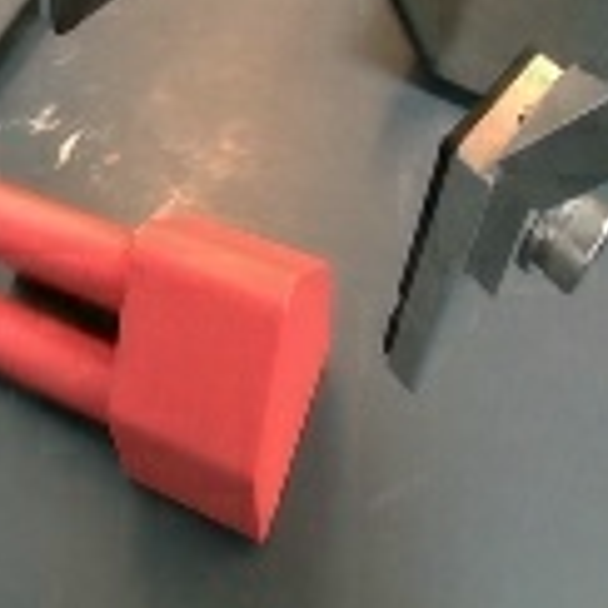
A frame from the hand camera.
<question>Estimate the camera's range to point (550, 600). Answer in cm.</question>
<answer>20.7</answer>
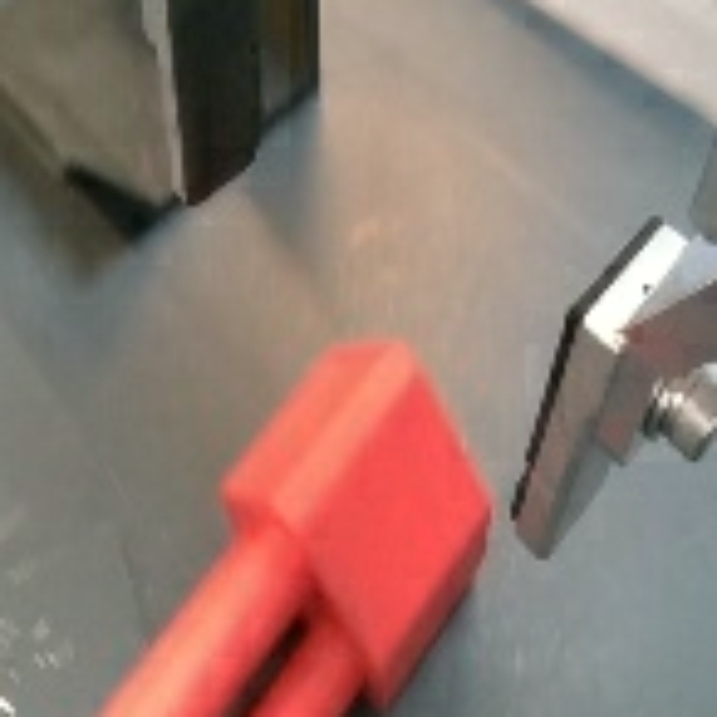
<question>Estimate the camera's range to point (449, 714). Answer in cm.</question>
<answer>18.7</answer>
